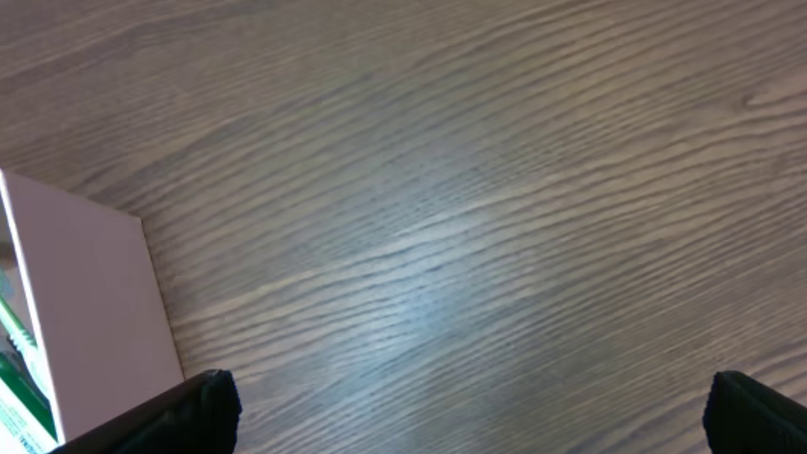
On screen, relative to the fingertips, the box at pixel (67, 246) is higher.
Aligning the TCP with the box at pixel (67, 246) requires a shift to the left.
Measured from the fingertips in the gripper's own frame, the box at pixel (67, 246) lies 20.4 cm to the left, 4.5 cm down and 14.8 cm forward.
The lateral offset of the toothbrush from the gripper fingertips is 25.0 cm to the left.
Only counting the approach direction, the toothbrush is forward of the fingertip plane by 14.6 cm.
